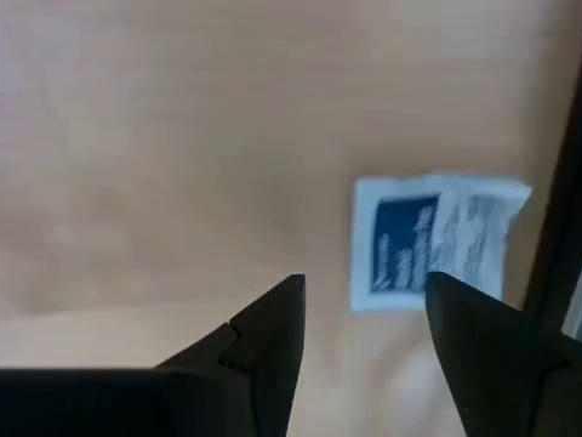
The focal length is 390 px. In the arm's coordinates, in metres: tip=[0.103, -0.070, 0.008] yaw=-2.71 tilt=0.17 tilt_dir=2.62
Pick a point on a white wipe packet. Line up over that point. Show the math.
White wipe packet: at (434, 219)
Where the gripper would land: (352, 249)
Error right in the picture ~ 0.025 m
Error up in the picture ~ 0.009 m
Picture right, in the arm's axes = (cos(yaw), sin(yaw)) = (cos(-2.71), sin(-2.71)) = (-0.908, -0.418)
Picture up, in the arm's axes = (-sin(yaw), cos(yaw)) = (0.418, -0.908)
Move = error right * picture right + error up * picture up = 0.025 * (-0.908, -0.418) + 0.009 * (0.418, -0.908) = (-0.019, -0.019) m
Target = tip + move = (0.103, -0.070) + (-0.019, -0.019) = (0.084, -0.089) m
Distance to move = sqrt((-0.019)**2 + (-0.019)**2) = 0.027 m
Lined up before the move (within 0.02 m)? 0.027 >= 0.02, so no
